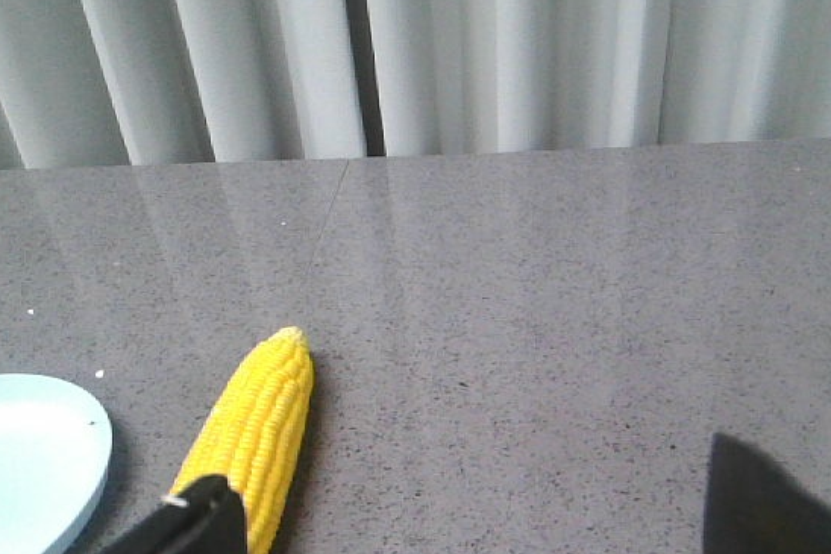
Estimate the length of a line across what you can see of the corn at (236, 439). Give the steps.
Physical size: about 4.7 cm
Edges: (203, 426), (294, 462)
Size in pixels = sqrt((294 - 203)^2 + (462 - 426)^2) = 98 px
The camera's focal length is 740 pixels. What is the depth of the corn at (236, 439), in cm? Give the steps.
Distance = focal length * physical size / size in pixels = 740 * 4.7 / 98 = 35.5 cm
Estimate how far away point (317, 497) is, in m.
0.383
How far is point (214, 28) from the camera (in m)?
0.696
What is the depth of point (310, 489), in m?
0.388
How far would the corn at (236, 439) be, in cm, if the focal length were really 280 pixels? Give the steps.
Distance = focal length * physical size / size in pixels = 280 * 4.7 / 98 = 13.4 cm
